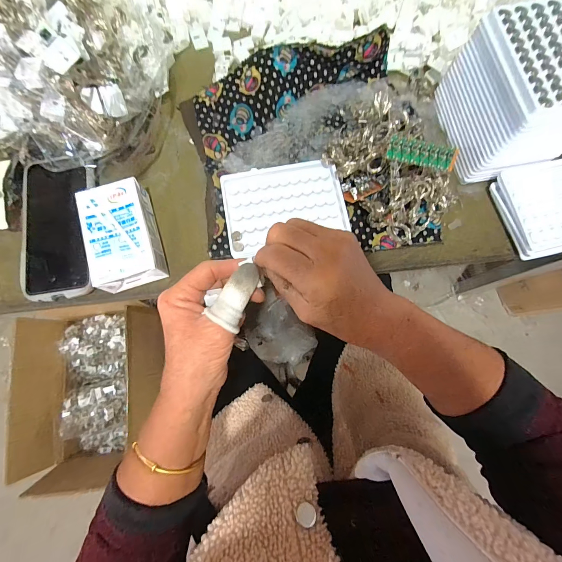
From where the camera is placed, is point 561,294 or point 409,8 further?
point 561,294

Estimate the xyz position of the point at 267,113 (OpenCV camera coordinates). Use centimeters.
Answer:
(-1.7, -20.4, 36.5)

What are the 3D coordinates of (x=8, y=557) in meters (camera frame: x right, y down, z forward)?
(-0.829, 0.841, 0.912)

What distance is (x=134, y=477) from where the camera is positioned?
0.24 m

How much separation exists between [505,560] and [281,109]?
17.08 inches

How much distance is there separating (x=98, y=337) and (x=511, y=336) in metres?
1.30

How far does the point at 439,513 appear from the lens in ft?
0.63

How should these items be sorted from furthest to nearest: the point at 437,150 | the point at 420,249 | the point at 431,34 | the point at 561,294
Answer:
the point at 561,294
the point at 431,34
the point at 420,249
the point at 437,150

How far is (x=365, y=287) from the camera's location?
8.70 inches

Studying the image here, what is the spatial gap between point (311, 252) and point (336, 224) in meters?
0.13

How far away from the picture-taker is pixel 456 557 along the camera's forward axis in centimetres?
16.9

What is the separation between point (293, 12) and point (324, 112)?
0.15m

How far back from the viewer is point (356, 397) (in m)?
0.40

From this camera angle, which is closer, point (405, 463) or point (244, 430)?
point (405, 463)

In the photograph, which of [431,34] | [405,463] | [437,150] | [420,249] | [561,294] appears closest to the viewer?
[405,463]

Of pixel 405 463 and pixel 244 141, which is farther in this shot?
pixel 244 141

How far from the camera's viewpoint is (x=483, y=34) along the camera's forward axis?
30.2 centimetres

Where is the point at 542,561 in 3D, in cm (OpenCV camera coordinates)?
(13.4, 14.4, 15.4)

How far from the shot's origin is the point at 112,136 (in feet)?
1.11

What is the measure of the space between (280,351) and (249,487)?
602 millimetres

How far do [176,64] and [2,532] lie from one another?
1.43 metres

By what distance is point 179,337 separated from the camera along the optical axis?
232 millimetres

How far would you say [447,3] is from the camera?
38.2 centimetres
